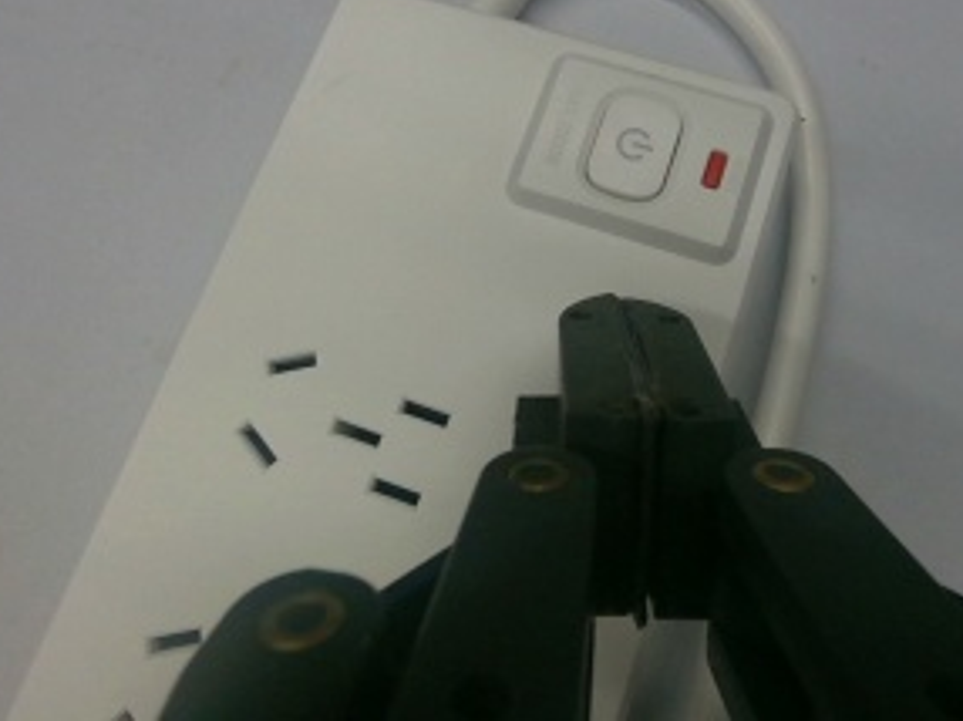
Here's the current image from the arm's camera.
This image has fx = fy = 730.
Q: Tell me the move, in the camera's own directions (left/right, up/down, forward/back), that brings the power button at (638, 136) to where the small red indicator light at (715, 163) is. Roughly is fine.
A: right 12 mm, down 5 mm, back 1 mm
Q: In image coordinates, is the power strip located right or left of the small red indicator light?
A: left
